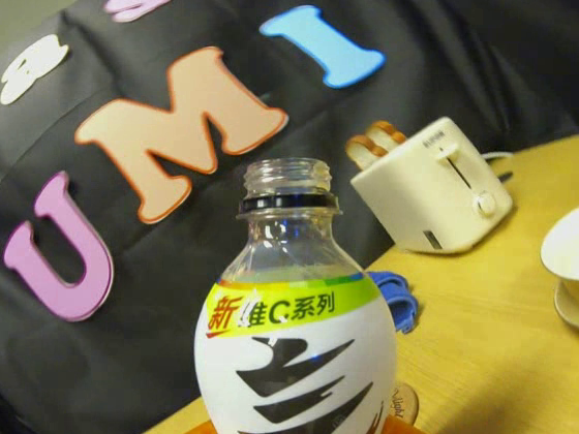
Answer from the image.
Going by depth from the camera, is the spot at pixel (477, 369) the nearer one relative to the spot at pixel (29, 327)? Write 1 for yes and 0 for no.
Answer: 1
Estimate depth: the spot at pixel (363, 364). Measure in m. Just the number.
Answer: 0.071
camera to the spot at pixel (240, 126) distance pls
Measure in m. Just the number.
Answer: 0.725
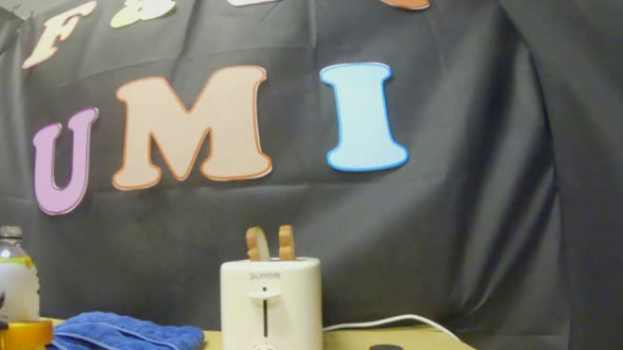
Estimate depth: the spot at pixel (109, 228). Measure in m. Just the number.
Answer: 0.774
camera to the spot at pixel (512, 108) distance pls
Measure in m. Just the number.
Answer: 0.794
